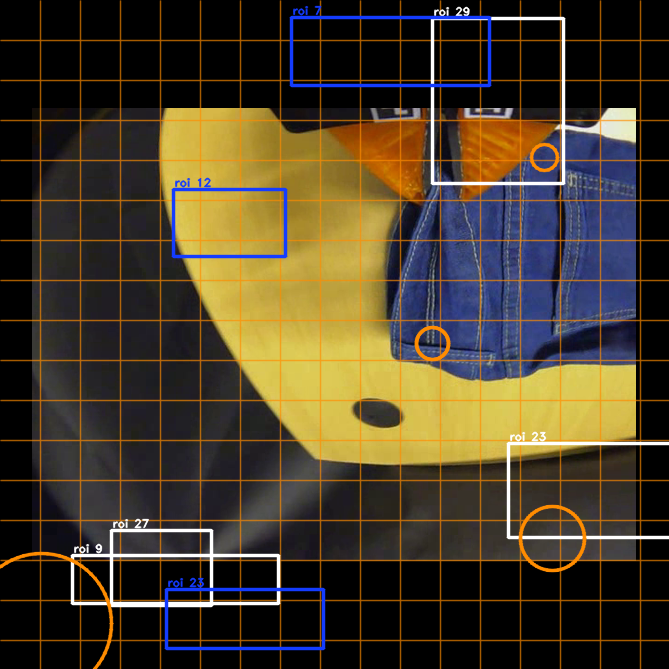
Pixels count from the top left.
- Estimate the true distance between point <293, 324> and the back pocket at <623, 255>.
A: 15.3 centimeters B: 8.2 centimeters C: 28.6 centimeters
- C
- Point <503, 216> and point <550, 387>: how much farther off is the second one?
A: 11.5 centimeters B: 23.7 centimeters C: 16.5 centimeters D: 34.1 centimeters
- A
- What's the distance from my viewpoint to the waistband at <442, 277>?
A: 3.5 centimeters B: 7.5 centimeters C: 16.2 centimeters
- C
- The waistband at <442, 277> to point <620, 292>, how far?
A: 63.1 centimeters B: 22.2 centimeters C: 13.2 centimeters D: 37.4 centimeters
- C
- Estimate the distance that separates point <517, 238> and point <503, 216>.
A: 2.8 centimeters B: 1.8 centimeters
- B
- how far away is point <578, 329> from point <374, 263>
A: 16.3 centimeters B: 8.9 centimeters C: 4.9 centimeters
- A
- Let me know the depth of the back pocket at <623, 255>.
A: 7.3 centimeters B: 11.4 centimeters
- B
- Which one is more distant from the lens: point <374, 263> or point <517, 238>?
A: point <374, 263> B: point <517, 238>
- A
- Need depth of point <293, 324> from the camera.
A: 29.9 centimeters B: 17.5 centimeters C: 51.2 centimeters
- A
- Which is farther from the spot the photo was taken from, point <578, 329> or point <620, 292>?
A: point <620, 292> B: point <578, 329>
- B
